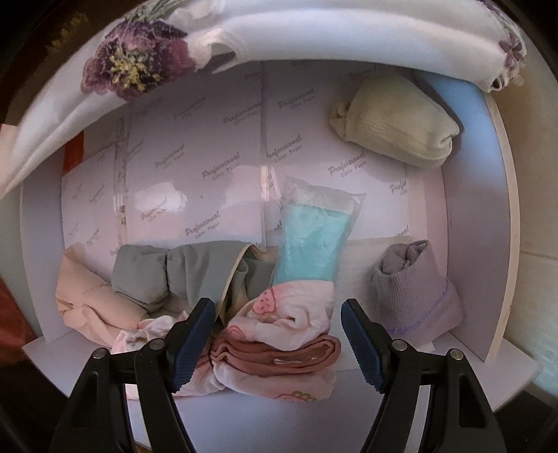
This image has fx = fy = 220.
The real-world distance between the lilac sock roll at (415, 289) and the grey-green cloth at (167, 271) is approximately 0.254 m.
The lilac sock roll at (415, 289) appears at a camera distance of 0.170 m.
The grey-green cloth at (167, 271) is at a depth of 0.209 m.
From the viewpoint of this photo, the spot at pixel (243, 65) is 0.205 m away.
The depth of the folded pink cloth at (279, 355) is 0.157 m.
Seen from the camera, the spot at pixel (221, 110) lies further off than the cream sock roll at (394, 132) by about 0.063 m.
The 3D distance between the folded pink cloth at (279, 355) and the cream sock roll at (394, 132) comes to 0.214 m.
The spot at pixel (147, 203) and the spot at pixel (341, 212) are 0.224 m apart.
